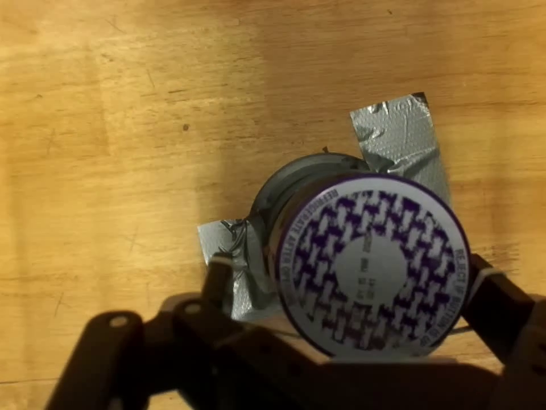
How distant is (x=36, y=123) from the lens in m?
0.28

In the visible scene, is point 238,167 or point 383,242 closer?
point 383,242

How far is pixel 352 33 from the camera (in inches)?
10.65

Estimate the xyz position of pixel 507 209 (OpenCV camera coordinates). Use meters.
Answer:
(0.153, 0.003, 0.276)

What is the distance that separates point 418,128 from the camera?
27.3 centimetres

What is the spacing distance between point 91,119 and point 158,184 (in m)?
0.06

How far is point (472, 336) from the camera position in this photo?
28.5 cm

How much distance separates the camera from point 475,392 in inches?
3.43

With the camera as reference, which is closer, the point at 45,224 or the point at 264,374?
the point at 264,374

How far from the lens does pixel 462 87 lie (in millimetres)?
272

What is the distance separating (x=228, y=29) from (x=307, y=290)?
7.72 inches

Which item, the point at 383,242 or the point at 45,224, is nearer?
the point at 383,242

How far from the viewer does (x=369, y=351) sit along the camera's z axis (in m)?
0.15

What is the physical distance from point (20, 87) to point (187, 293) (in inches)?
6.98

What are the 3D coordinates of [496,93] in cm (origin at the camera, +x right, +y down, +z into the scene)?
(14.4, -7.2, 27.2)

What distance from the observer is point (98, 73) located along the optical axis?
0.28 meters

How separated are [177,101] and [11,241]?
149 millimetres

